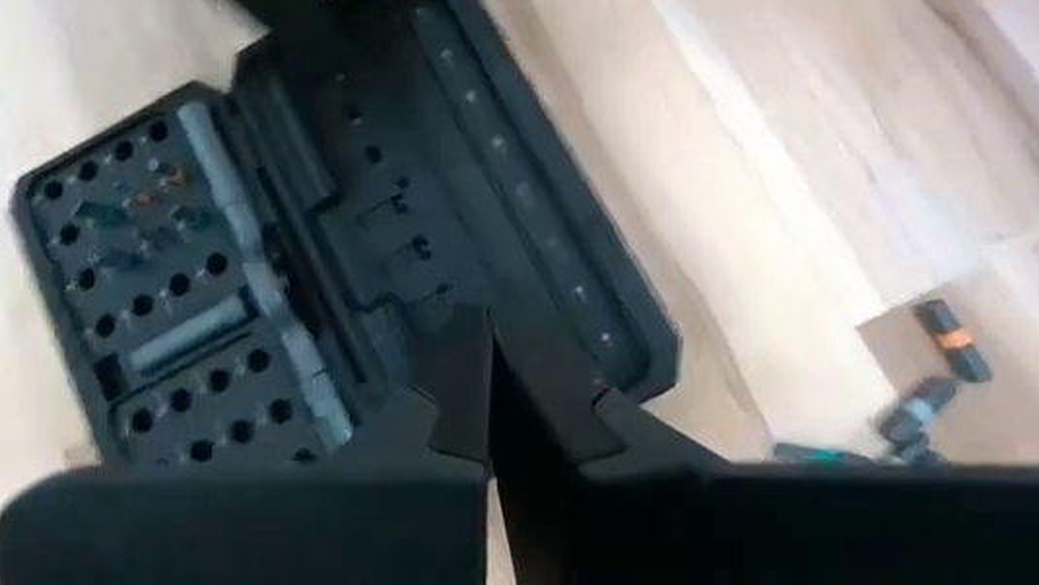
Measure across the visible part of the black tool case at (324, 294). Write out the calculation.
Physical size ≈ 18.5 cm
Edges: (93, 432), (566, 151)
Size in the image = √((566 - 93)² + (432 - 151)²) = 550 px
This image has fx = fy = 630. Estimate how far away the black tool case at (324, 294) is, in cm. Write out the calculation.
Distance = focal length · physical size / size in the image = 630 · 18.5 / 550 = 21.2 cm
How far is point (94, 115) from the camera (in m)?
0.250
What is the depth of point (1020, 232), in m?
0.191
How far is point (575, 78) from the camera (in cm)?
22.1
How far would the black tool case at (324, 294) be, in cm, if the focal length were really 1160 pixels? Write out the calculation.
Distance = focal length · physical size / size in the image = 1160 · 18.5 / 550 = 39.0 cm
